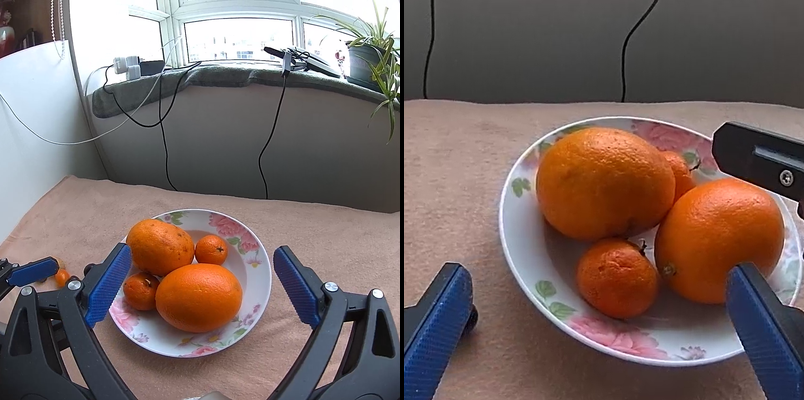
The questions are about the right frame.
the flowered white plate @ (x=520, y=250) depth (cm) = 19.5
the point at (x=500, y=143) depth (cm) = 28.4
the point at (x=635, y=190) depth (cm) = 18.8
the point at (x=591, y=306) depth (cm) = 19.1
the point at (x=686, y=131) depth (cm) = 28.2
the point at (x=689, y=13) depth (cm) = 44.3
